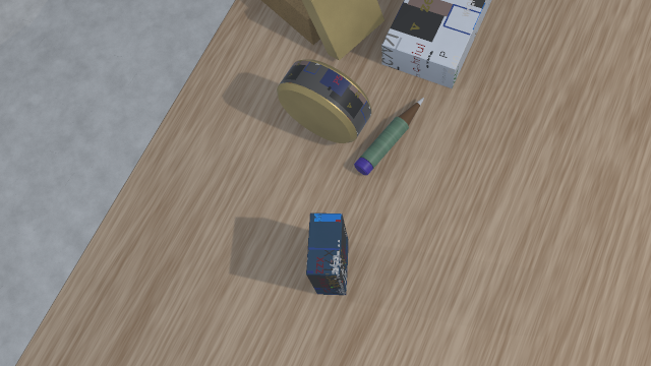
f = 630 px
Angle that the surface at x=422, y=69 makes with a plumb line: 0 degrees
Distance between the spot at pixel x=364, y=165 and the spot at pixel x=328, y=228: 11 cm
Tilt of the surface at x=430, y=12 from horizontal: 0 degrees
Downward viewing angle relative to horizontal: 68 degrees
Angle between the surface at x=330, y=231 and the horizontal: 0 degrees
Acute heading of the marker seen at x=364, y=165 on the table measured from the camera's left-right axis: 49 degrees
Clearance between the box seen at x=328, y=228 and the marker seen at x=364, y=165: 6 cm
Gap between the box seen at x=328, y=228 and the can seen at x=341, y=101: 8 cm
